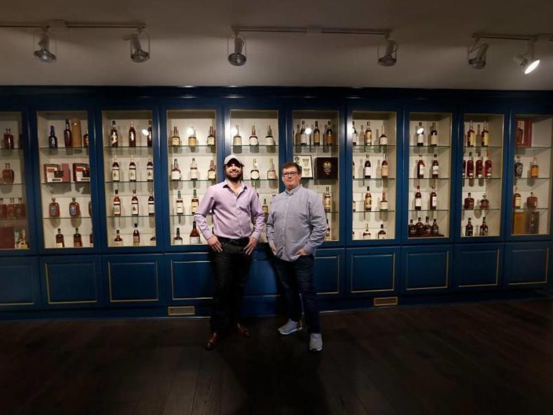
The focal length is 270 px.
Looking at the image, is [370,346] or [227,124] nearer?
[370,346]

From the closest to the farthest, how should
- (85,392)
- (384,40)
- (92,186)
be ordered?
(85,392) → (384,40) → (92,186)

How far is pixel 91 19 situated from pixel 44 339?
9.11 ft

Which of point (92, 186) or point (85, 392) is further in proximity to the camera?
point (92, 186)

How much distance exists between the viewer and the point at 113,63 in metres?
2.24

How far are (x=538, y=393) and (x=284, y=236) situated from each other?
1.99 metres

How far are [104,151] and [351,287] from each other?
3.13m

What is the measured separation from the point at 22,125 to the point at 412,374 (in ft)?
14.1

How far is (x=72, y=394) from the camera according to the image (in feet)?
5.66

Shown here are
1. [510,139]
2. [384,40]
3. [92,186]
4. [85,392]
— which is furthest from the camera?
[510,139]

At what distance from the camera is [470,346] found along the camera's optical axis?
244cm

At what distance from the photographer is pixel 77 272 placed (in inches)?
107

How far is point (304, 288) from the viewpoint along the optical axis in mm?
2292

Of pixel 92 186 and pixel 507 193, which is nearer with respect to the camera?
pixel 92 186

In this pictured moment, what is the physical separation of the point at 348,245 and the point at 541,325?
1959 mm

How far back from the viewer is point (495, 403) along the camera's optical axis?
179 centimetres

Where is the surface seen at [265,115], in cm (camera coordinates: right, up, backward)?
(-14, 107, -311)

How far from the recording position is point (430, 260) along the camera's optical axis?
10.7 feet

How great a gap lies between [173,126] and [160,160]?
491 millimetres

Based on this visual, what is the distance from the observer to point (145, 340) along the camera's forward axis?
2.41 m

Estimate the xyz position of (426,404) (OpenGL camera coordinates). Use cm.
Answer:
(94, -125, -176)

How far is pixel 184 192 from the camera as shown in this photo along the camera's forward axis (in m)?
3.01

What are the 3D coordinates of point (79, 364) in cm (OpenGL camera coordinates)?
(-159, -127, -203)
